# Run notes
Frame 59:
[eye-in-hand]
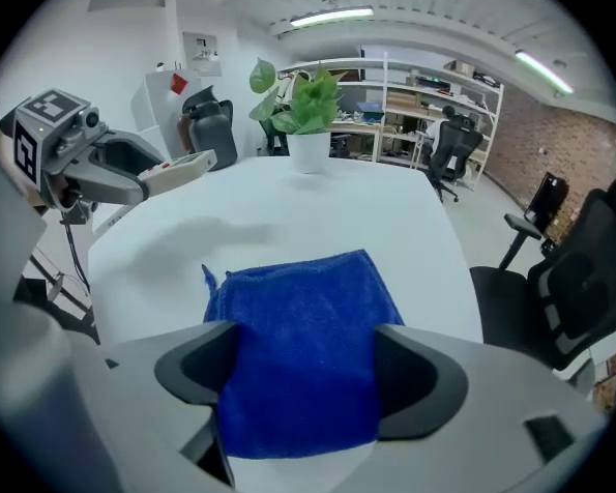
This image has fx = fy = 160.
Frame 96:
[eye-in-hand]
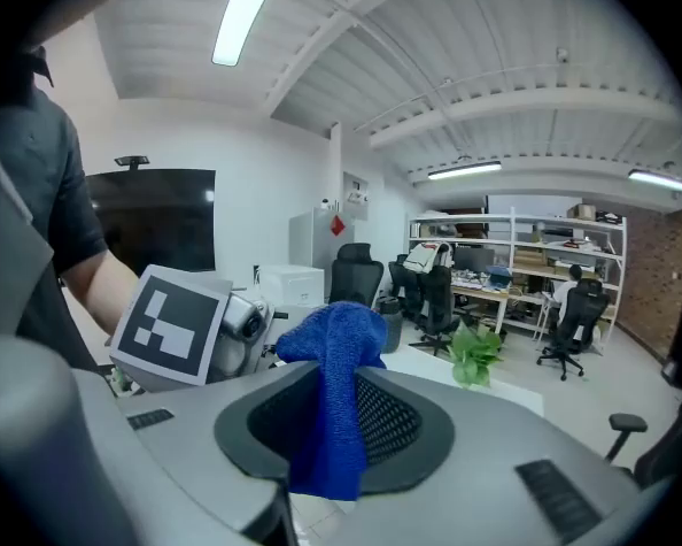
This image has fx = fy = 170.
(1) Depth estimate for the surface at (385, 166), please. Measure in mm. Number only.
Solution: 2776
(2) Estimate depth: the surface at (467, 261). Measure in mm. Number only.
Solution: 2251
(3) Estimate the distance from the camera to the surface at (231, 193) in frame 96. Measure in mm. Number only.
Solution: 1408
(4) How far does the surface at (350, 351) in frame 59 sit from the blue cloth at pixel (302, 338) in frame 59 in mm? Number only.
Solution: 36
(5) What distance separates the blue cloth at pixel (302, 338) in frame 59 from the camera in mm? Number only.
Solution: 103
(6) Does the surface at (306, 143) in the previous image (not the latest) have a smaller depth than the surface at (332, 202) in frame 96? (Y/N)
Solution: Y
